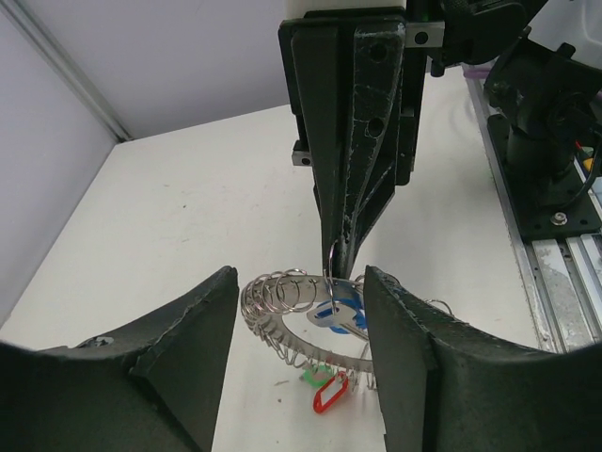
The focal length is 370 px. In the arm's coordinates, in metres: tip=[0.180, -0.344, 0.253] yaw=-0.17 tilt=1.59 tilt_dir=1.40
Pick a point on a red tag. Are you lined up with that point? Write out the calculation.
Red tag: at (337, 385)
Where the gripper would land if lowered straight down: (389, 419)
Offset right in the image ≈ -0.044 m
Offset up in the image ≈ 0.032 m
Image right, in the arm's axes = (cos(yaw), sin(yaw)) = (cos(-0.17), sin(-0.17)) = (0.986, -0.169)
Image up, in the arm's axes = (-sin(yaw), cos(yaw)) = (0.169, 0.986)
Move = offset right × image right + offset up × image up = -0.044 × (0.986, -0.169) + 0.032 × (0.169, 0.986) = (-0.038, 0.039) m
Target = tip + move = (0.180, -0.344) + (-0.038, 0.039) = (0.142, -0.305) m
Distance to move = √((-0.038)² + 0.039²) = 0.054 m
Lined up (within 0.02 m)? 0.054 ≥ 0.02, so no
